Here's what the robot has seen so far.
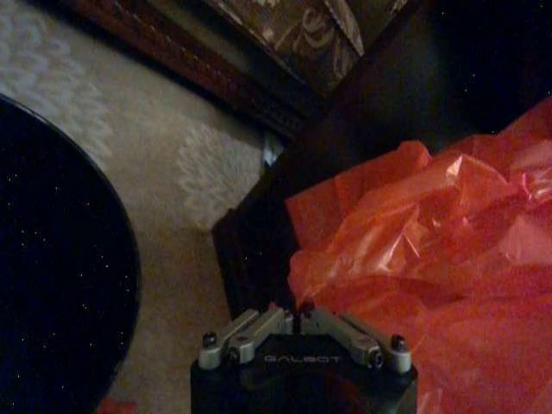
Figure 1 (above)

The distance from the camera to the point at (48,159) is 26.0 cm.
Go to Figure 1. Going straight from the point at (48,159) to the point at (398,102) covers 49.2 cm.
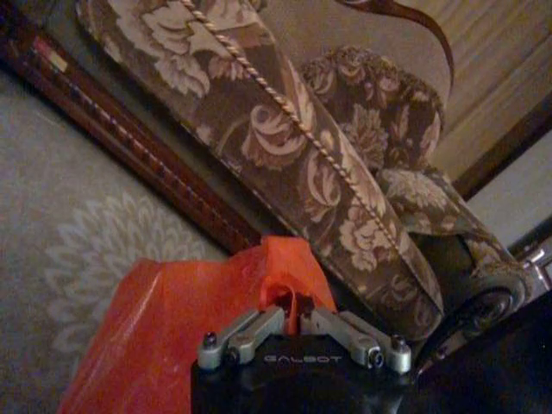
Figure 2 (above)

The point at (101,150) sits 73.3 cm from the camera.
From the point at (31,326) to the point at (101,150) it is 39.0 cm.
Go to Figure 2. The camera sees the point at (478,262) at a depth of 111.5 cm.
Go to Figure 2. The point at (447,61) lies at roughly 164.9 cm from the camera.
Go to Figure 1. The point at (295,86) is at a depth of 100.8 cm.
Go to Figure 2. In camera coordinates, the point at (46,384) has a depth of 43.2 cm.
